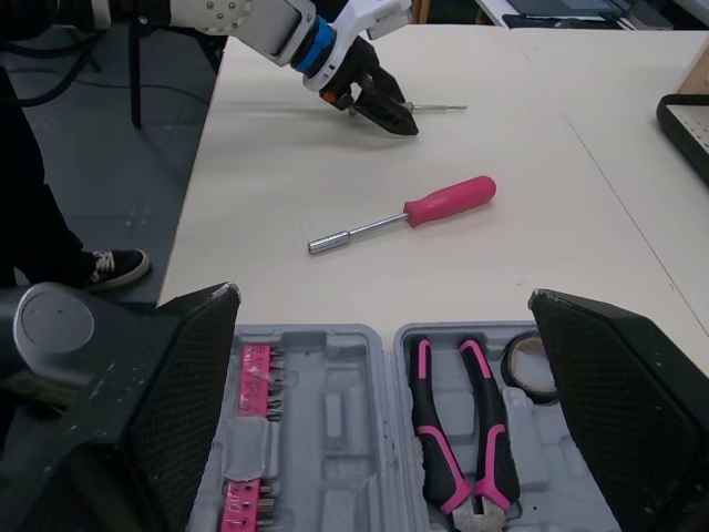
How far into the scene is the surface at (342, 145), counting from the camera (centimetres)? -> 42.2 centimetres
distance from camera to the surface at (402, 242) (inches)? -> 13.7 inches
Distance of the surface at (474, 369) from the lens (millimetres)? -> 261 millimetres
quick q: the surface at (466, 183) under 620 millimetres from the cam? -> Yep
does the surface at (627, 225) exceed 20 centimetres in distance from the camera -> Yep
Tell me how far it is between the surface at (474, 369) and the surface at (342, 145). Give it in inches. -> 10.1 inches
